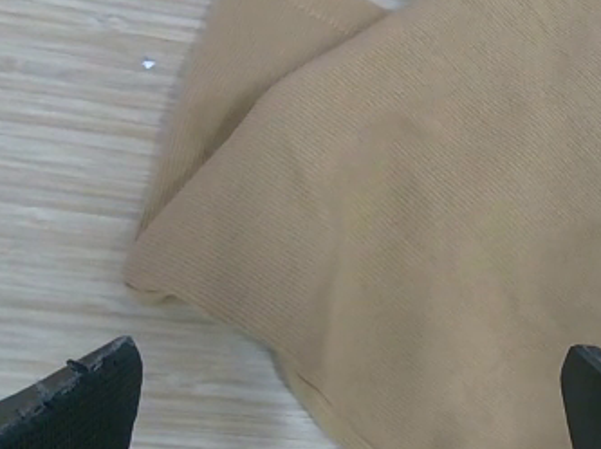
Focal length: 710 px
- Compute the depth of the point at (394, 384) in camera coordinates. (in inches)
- 10 inches
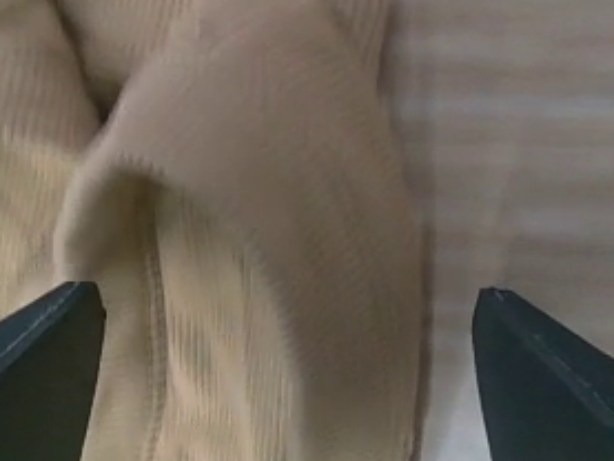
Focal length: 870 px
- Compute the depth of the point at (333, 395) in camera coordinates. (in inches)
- 6 inches
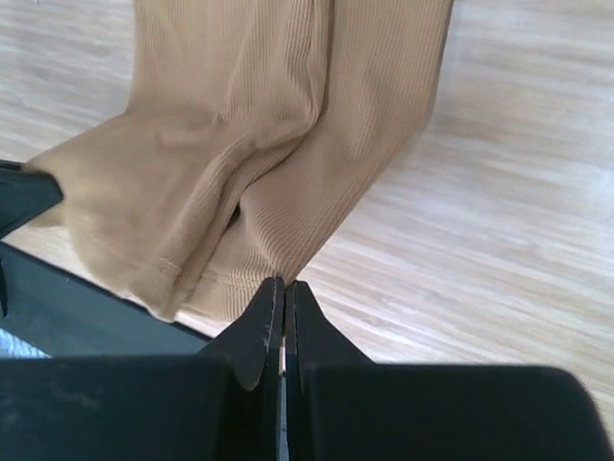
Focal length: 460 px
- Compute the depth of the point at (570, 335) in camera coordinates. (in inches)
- 8 inches
